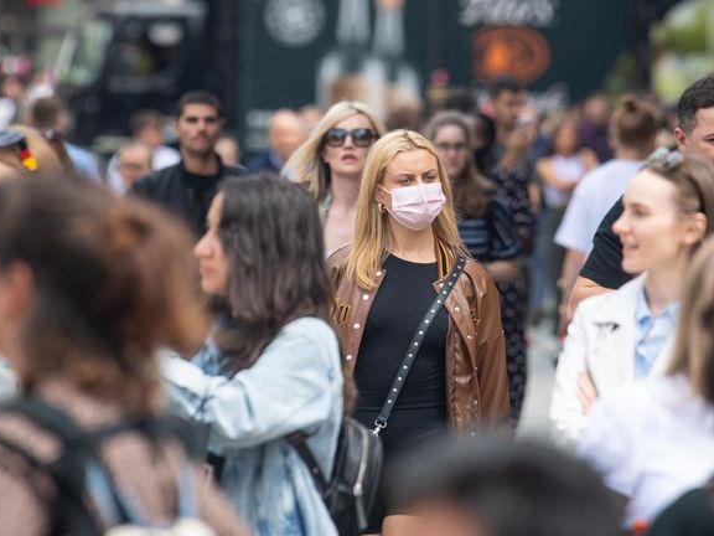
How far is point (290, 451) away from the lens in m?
8.45

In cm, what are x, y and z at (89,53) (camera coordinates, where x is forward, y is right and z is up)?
(4617, -366, 293)

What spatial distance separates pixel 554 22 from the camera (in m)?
39.5

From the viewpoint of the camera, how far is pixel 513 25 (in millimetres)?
39356

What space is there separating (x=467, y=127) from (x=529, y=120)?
20.7 feet

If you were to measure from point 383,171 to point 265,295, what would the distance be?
179 inches

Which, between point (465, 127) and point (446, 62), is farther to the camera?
point (446, 62)

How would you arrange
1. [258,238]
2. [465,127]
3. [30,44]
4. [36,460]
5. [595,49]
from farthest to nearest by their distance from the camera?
[30,44]
[595,49]
[465,127]
[258,238]
[36,460]

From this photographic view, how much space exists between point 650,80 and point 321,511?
2901cm

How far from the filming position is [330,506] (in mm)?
8751

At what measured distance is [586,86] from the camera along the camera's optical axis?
40.0m

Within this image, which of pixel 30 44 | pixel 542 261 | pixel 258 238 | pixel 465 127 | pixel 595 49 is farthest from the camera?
pixel 30 44

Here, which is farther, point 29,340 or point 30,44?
point 30,44

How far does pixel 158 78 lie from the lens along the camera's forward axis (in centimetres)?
4576

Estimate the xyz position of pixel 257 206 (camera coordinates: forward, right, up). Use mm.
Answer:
(8488, -252, 155)

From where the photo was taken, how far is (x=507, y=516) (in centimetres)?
454

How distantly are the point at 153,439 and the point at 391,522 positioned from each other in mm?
5383

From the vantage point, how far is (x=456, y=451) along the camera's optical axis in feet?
15.6

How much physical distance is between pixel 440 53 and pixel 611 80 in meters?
2.18

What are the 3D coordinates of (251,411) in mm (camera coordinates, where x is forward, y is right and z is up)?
(8144, -257, -347)

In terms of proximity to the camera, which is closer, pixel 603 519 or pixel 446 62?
pixel 603 519

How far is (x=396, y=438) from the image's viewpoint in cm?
1201

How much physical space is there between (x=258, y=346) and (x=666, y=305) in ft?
3.54
